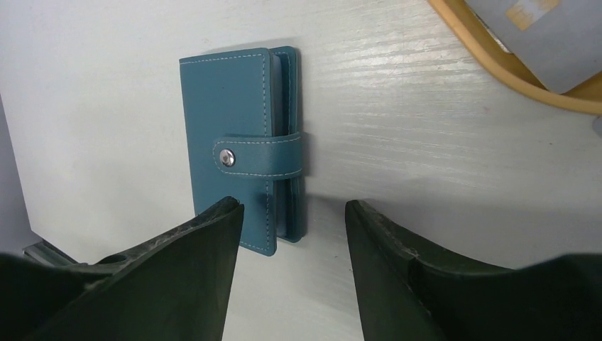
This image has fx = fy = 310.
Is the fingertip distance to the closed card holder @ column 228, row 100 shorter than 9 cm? yes
